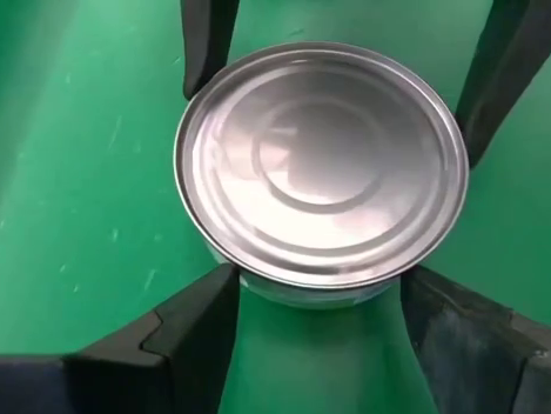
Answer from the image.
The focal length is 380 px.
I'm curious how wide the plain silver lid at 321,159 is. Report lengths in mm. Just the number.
79
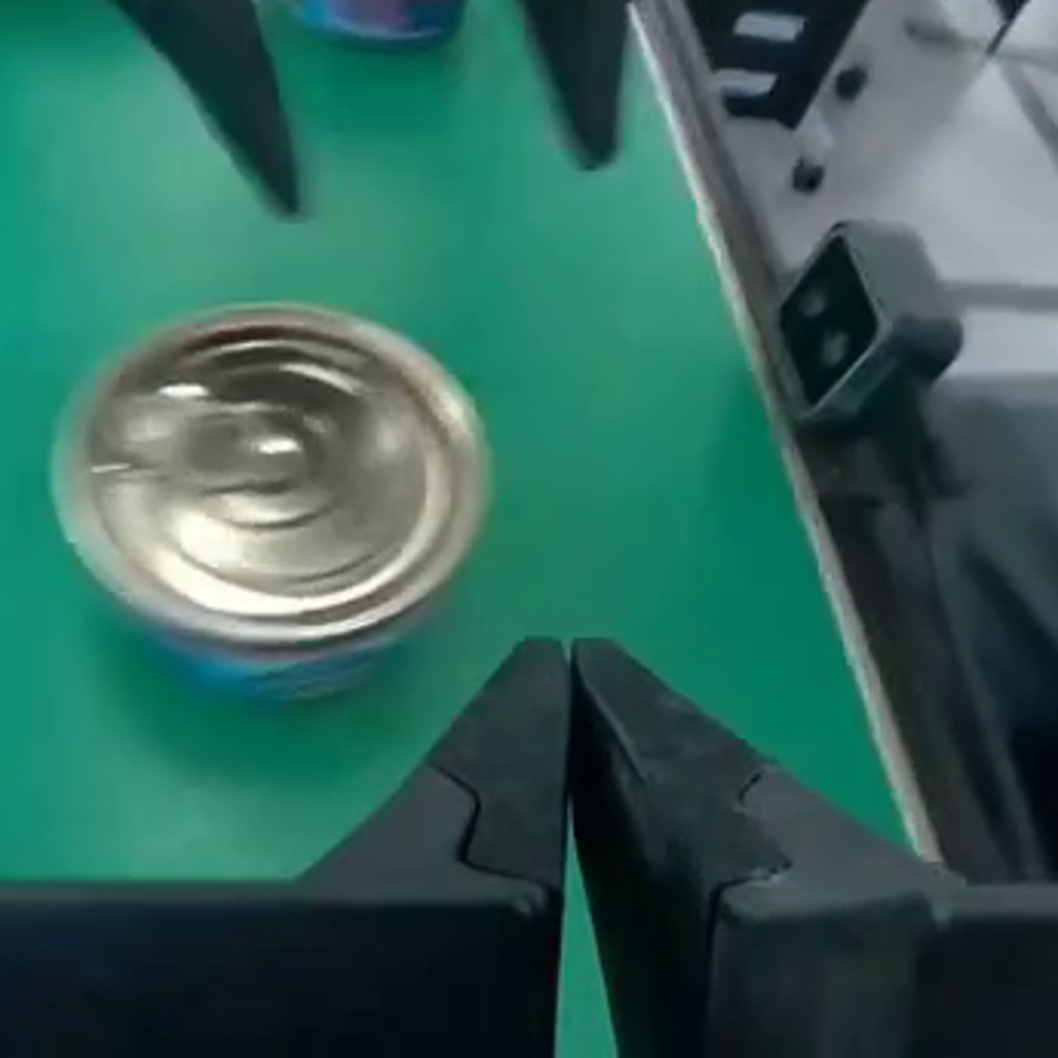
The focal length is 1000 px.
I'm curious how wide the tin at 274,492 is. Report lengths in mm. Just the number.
82
